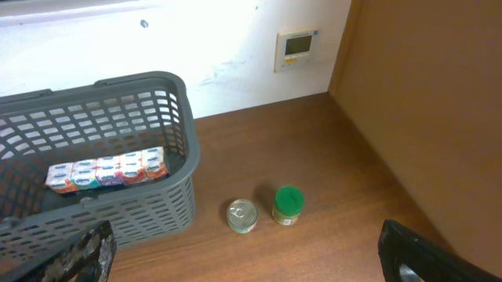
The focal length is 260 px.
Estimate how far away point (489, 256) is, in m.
0.51
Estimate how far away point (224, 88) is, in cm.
79.5
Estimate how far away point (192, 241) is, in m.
0.59
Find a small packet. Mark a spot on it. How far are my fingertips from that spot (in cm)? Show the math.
Where the fingertips would meet: at (248, 233), depth ≈ 9.5 cm
Small packet: at (108, 177), depth ≈ 60.3 cm
Forward = object depth − fingertip depth = 60.3 − 9.5 = 50.8 cm
Right of the fingertips ≈ -33.3 cm
Down from the fingertips ≈ 5.4 cm
Straight-line distance = √(forward² + right² + down²) = √(50.8² + (-33.3)² + 5.4²) = 61.0 cm
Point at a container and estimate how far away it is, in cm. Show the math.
Location: (290, 199)
Edges: (284, 224), (292, 186)
Size in the image = √((292 − 284)² + (224 − 186)²) = 39 px
Real size ≈ 9.3 cm
Distance = focal length × real size / size in the image = 260 × 9.3 / 39 = 62.0 cm
